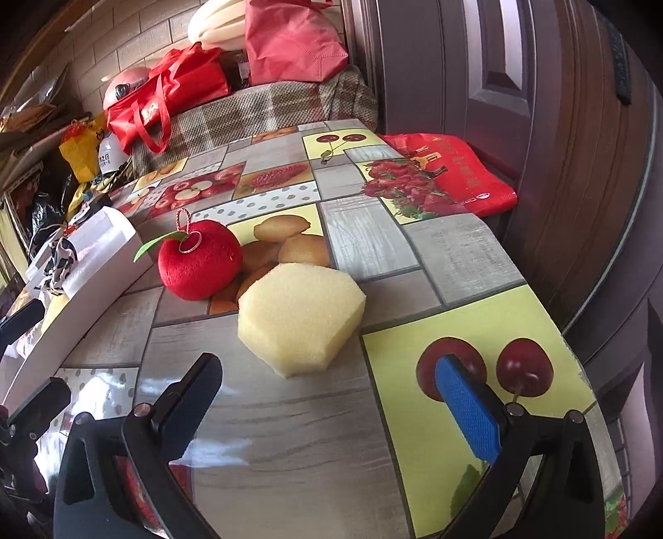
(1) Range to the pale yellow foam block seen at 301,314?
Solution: 126 mm
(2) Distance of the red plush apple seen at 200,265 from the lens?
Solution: 156 mm
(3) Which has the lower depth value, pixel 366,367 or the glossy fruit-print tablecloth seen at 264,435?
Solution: The glossy fruit-print tablecloth seen at 264,435
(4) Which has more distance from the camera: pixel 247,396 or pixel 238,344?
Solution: Pixel 238,344
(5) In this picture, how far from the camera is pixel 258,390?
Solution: 128 mm
